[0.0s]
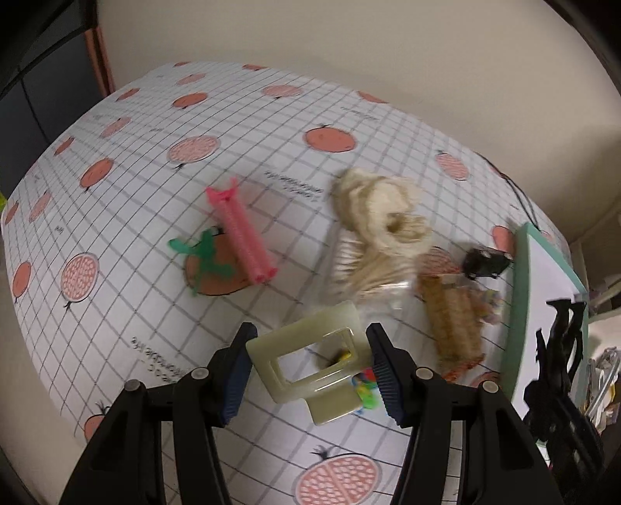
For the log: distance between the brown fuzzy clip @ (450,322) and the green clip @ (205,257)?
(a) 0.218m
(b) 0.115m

(a)

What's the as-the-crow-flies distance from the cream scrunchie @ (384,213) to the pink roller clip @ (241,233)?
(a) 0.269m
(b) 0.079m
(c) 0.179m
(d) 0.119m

(d)

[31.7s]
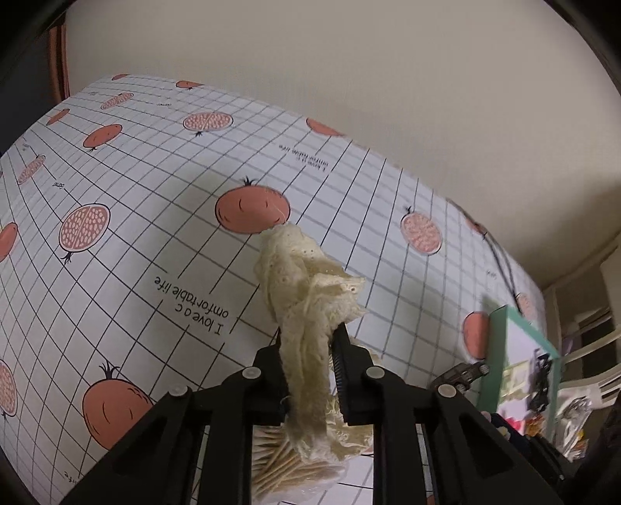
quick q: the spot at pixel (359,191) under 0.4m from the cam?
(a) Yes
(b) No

(a)

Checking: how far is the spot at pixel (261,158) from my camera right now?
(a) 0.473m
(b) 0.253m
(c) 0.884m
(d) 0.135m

(b)

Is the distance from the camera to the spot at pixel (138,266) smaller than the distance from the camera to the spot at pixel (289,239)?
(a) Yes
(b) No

(b)

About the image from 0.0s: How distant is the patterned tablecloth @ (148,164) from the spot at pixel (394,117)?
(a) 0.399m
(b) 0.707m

(a)

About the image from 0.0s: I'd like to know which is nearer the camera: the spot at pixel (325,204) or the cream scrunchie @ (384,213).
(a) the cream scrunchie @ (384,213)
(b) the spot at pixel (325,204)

(a)

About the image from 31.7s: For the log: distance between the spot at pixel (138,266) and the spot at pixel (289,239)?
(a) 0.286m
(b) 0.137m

(b)

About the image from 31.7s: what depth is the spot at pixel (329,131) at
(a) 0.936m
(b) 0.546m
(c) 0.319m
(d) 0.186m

(c)

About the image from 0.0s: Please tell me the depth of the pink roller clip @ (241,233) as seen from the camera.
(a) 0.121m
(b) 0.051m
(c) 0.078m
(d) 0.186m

(d)

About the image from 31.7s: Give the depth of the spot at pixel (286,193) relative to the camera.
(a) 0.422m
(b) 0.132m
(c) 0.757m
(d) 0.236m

(d)

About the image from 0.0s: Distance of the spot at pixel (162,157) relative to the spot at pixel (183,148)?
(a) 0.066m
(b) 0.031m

(b)

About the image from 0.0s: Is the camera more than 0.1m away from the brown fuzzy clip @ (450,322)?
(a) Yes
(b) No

(a)

